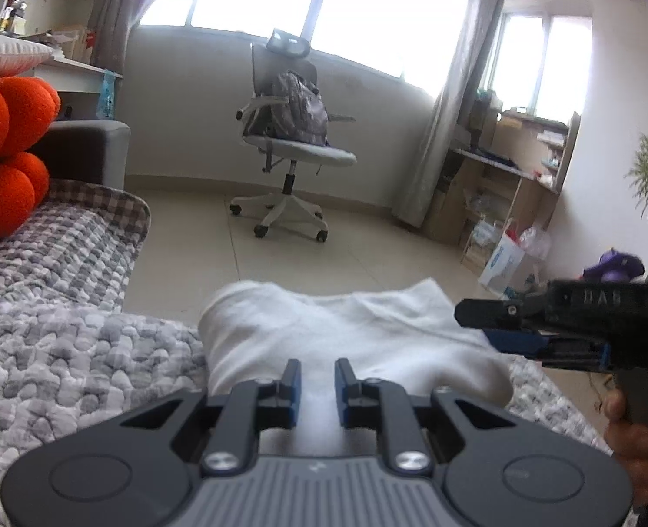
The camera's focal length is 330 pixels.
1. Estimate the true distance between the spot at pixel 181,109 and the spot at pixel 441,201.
roughly 1.89 meters
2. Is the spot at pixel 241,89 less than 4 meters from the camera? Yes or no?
yes
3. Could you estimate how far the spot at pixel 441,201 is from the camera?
roughly 2.26 meters
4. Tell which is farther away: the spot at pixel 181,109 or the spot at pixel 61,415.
the spot at pixel 181,109
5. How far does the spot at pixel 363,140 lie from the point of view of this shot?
roughly 2.24 meters
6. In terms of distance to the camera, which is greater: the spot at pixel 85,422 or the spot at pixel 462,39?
the spot at pixel 462,39
